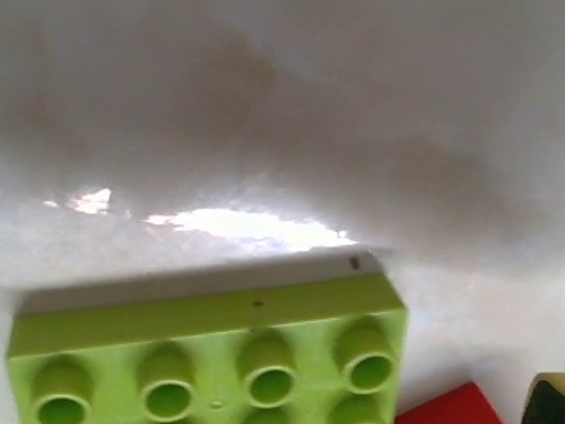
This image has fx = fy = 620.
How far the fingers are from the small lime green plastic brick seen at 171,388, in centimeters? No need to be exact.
It measures 1 centimeter.
